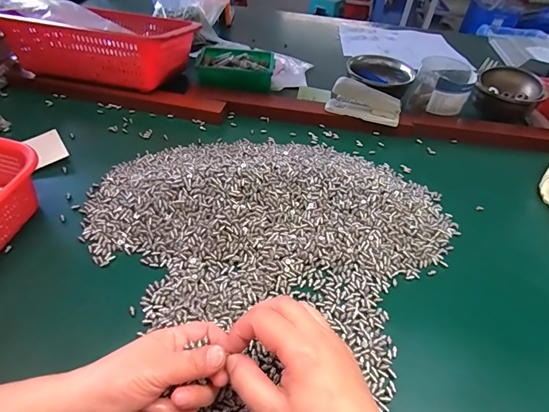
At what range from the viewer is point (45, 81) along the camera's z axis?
66.4 centimetres

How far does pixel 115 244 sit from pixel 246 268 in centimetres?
15.7

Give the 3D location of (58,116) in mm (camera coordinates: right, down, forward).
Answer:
(-375, -155, 622)

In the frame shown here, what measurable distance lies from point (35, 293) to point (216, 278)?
18.6 cm

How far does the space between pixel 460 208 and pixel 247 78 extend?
1.435 ft

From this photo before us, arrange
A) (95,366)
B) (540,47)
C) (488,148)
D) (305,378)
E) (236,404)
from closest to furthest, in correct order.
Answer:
(305,378) → (95,366) → (236,404) → (488,148) → (540,47)

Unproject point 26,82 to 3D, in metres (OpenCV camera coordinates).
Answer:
(-0.466, -0.233, 0.674)

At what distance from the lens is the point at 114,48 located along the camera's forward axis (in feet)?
1.973

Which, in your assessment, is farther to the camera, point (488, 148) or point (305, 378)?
point (488, 148)

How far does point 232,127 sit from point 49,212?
0.308 m

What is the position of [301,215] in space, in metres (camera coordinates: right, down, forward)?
(0.035, 0.013, 0.466)

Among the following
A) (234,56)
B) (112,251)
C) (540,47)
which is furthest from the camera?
(540,47)

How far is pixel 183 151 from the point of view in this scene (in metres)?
0.550

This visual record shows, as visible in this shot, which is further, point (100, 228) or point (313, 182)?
point (313, 182)

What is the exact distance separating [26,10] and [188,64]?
299 mm

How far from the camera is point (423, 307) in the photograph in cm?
58.5

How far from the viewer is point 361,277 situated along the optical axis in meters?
0.409

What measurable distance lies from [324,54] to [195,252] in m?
0.674

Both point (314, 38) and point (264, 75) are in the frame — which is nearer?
point (264, 75)

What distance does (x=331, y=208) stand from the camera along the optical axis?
18.39 inches

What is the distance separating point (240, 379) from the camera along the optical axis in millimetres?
247

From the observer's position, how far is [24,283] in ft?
1.245

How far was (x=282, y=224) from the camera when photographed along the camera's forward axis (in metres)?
0.450
